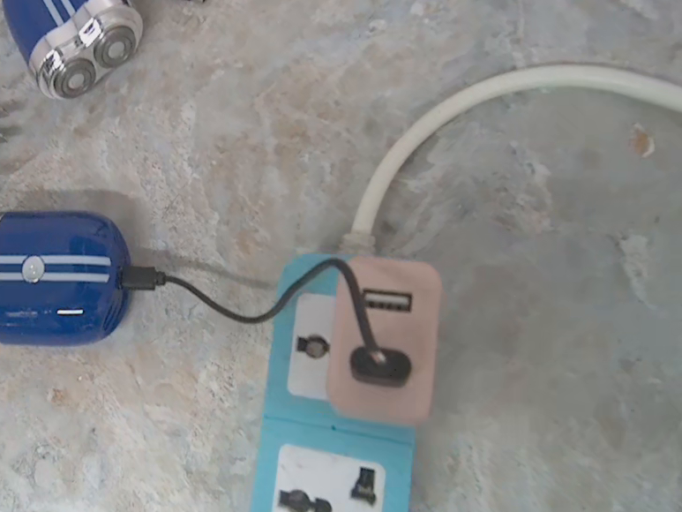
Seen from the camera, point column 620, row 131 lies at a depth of 26.5 centimetres.
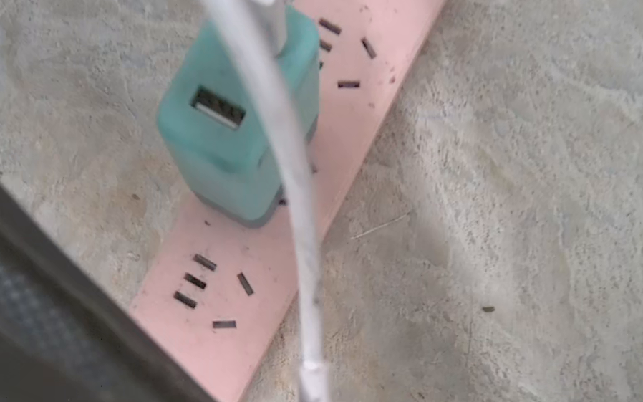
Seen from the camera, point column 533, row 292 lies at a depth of 18.6 centimetres.
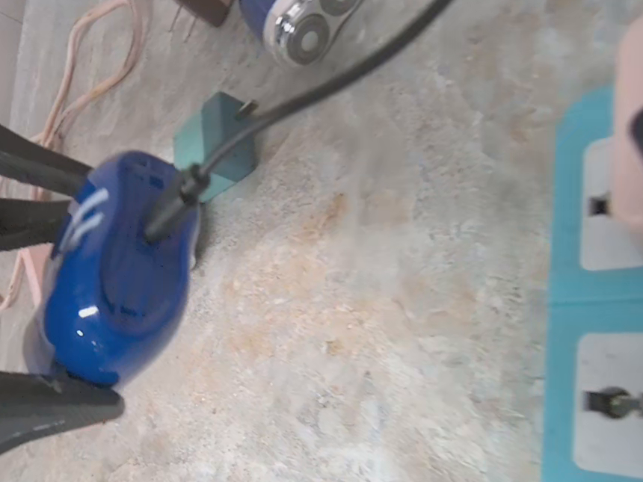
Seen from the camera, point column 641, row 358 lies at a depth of 14.7 centimetres.
